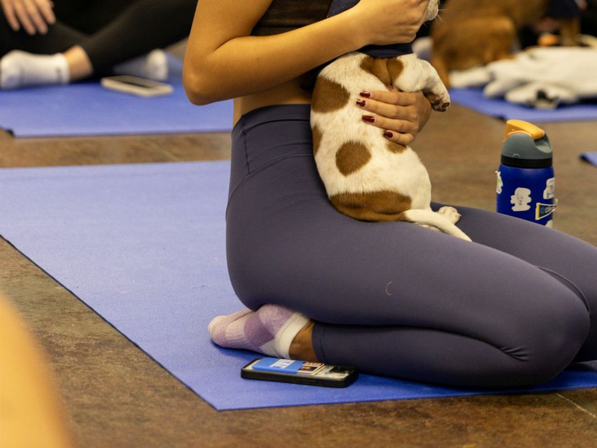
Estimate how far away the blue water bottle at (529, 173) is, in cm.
445.3
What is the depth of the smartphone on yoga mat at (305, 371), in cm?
381.3
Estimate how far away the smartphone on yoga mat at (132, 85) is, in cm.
680.5
